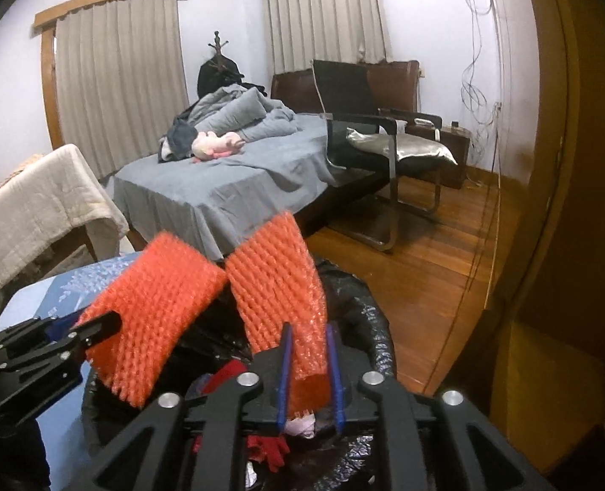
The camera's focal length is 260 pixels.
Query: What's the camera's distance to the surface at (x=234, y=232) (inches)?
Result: Roughly 38.1 inches from the viewpoint.
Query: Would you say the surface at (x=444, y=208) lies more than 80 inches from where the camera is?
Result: No.
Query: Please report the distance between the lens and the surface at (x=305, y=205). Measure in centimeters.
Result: Looks like 124.6 centimeters.
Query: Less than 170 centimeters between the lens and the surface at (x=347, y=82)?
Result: Yes.
